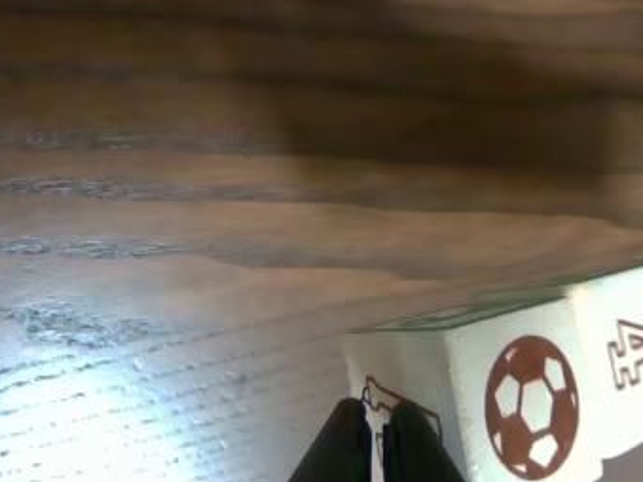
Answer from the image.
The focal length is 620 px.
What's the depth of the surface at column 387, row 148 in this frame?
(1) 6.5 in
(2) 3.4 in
(1) 6.5 in

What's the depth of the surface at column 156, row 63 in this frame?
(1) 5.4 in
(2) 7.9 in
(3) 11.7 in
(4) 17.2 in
(1) 5.4 in

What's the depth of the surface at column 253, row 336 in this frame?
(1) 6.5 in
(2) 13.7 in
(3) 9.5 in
(1) 6.5 in

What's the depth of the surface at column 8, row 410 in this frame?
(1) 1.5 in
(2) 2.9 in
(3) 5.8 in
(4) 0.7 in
(3) 5.8 in

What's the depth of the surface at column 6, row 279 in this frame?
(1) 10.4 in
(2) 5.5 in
(2) 5.5 in

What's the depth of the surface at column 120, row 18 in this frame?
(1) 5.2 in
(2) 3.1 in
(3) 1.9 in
(1) 5.2 in

